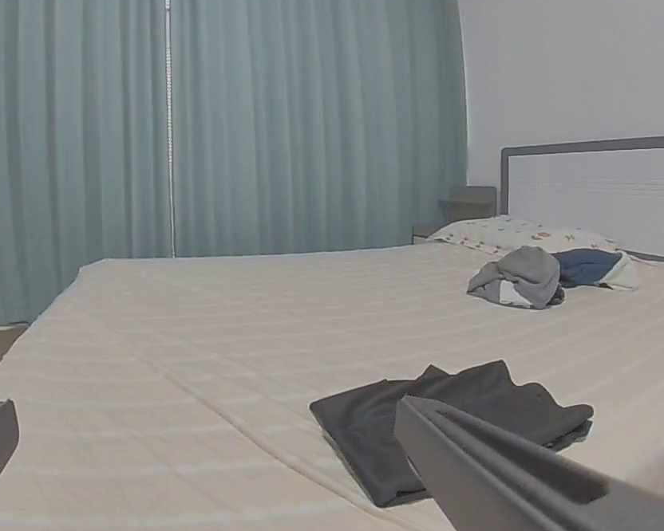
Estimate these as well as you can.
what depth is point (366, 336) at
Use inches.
33.6 in
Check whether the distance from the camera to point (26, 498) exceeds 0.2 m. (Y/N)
Y
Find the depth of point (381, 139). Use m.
2.169 m
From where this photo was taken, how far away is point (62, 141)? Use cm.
151.9 cm
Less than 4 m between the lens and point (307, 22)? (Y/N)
Y
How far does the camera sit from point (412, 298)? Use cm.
113.3 cm
